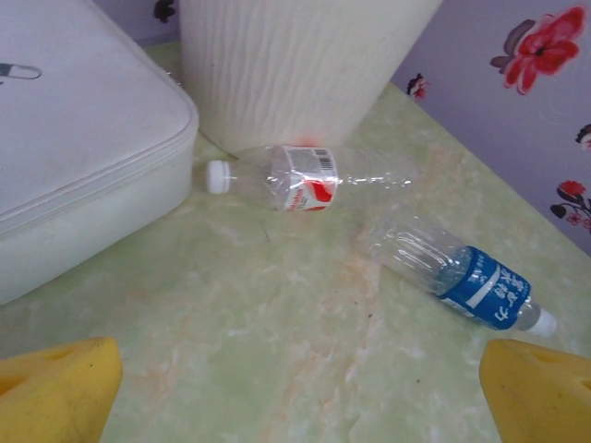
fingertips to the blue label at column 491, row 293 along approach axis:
7.8 inches
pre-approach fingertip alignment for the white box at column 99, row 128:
5.9 inches to the left; 0.1 inches up
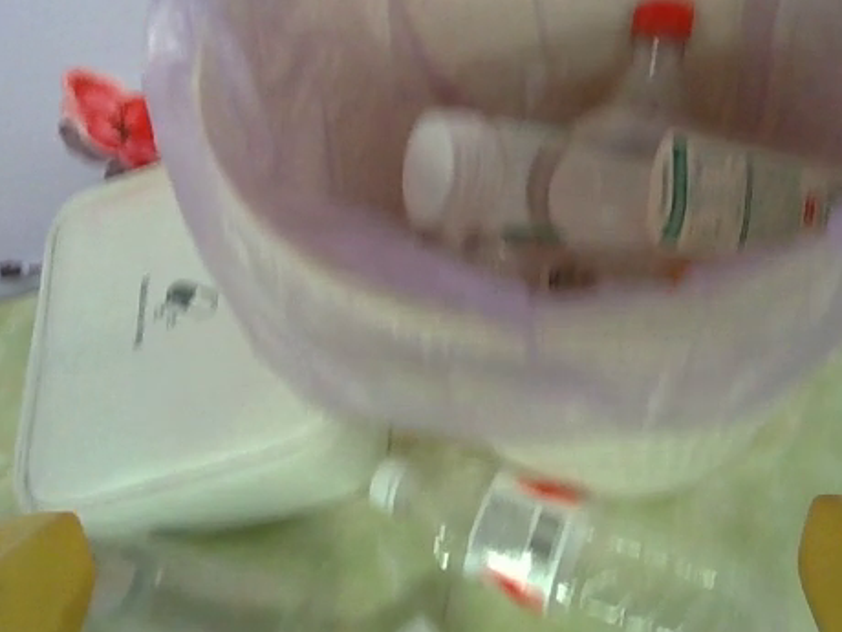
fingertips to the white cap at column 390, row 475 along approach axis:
10.2 inches
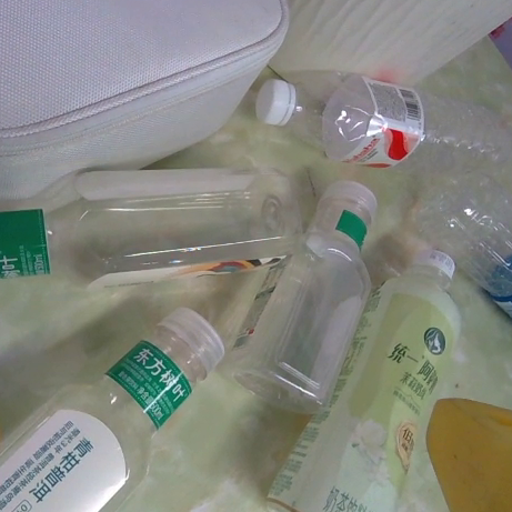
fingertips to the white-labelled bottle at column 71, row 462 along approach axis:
1.9 inches
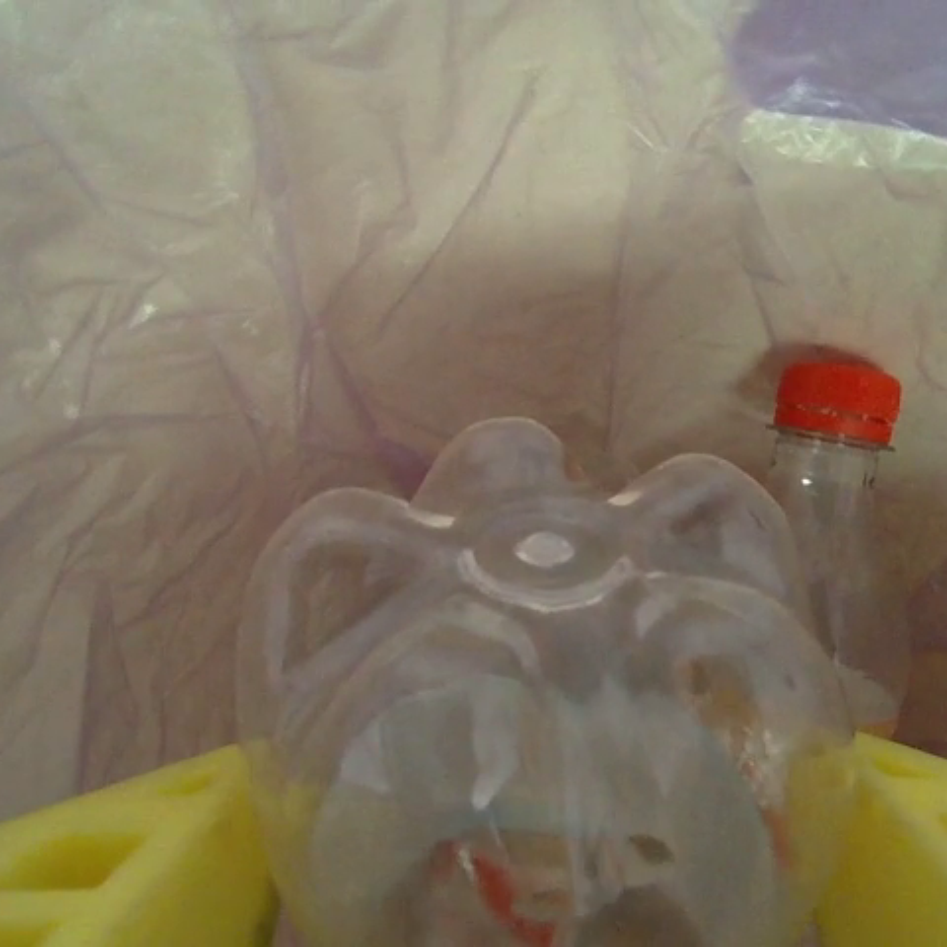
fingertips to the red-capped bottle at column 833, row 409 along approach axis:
4.8 inches
